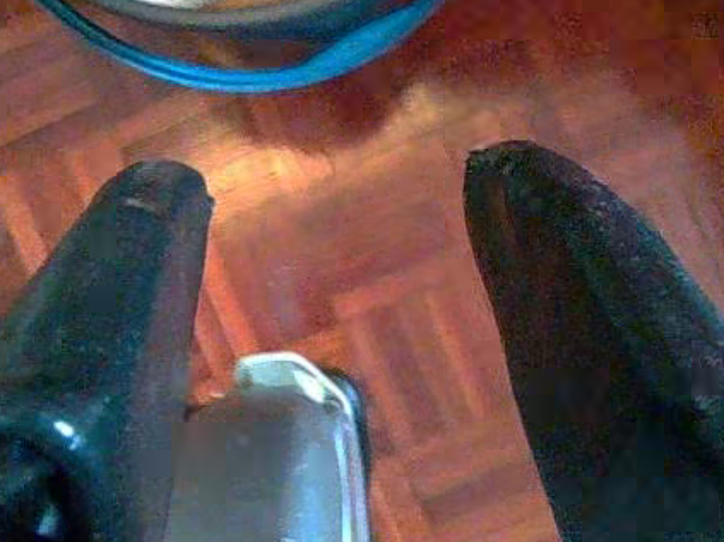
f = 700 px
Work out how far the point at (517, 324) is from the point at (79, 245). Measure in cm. 5
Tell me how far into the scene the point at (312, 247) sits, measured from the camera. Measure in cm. 63
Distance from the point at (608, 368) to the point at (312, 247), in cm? 57
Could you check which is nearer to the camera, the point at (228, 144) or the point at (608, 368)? point at (608, 368)
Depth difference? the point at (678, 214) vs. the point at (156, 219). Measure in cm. 56
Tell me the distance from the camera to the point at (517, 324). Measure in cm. 9
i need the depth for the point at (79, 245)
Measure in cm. 7
